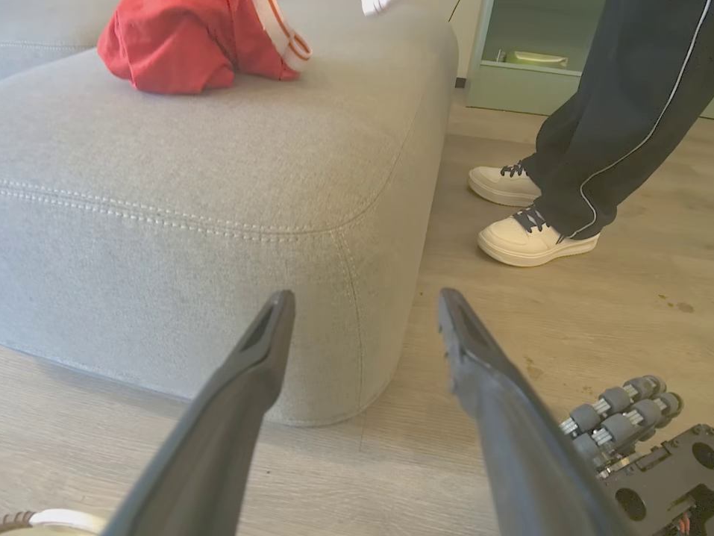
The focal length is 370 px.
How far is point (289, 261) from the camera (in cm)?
26.6
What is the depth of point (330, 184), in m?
0.291
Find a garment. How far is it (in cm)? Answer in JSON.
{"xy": [174, 44], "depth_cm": 31.6}
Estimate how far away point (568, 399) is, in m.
0.553
